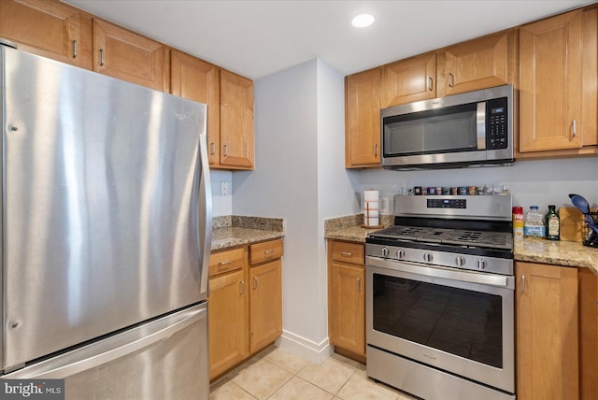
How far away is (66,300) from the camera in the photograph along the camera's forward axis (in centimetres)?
103

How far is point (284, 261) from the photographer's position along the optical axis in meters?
2.32

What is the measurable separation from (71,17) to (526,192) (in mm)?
2929

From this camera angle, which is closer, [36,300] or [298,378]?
[36,300]

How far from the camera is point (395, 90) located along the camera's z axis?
2.17 m

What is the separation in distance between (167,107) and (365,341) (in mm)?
1895

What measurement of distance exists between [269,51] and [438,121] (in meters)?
1.27

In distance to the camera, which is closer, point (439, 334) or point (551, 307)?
point (551, 307)

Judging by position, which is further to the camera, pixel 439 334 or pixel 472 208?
pixel 472 208

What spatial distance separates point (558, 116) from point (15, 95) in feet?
8.17

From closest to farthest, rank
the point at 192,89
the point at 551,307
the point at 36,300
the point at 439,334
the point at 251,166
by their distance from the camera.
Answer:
1. the point at 36,300
2. the point at 551,307
3. the point at 439,334
4. the point at 192,89
5. the point at 251,166

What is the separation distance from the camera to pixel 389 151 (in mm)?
2197

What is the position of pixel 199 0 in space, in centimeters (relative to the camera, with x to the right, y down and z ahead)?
(-51, -102, 147)

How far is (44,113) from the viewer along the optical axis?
955 mm

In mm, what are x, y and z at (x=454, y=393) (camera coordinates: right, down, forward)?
(879, 1096, 1623)

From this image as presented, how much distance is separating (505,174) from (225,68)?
7.30 ft

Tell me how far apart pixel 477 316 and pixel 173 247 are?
1.63 m

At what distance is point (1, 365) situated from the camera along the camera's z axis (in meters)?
0.92

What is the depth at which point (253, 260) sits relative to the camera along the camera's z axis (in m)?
2.05

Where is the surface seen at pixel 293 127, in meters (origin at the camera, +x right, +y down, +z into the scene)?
(-0.04, -0.56, 2.23)

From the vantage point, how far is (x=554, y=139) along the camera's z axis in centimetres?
165

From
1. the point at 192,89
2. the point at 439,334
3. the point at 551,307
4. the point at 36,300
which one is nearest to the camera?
the point at 36,300

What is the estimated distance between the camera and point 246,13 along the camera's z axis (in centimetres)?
159
